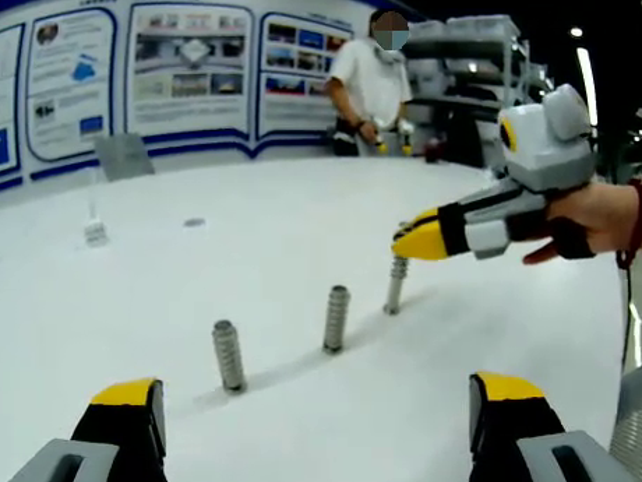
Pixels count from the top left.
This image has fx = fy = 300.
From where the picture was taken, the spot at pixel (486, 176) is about 131.5 centimeters away.
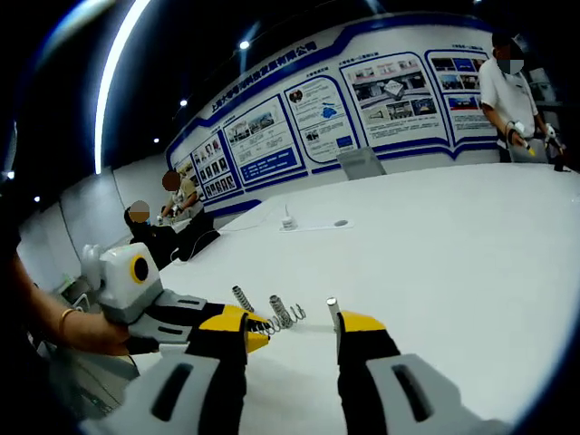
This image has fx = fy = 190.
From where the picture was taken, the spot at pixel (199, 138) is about 306.8 centimeters away.
